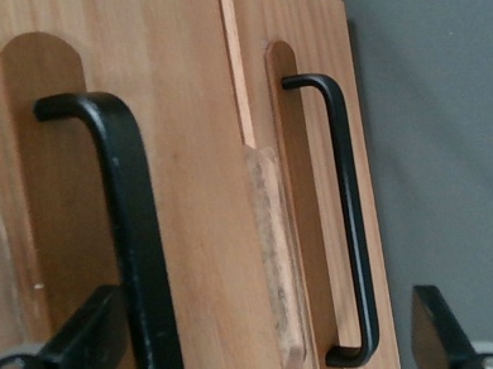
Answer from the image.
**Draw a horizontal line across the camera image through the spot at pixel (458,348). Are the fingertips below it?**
No

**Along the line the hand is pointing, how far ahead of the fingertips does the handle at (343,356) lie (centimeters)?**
11.9 cm

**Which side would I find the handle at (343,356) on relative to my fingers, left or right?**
Right

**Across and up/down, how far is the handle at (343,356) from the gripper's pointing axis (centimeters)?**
Right: 3.8 cm and down: 9.8 cm

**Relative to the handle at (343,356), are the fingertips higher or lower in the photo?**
Higher

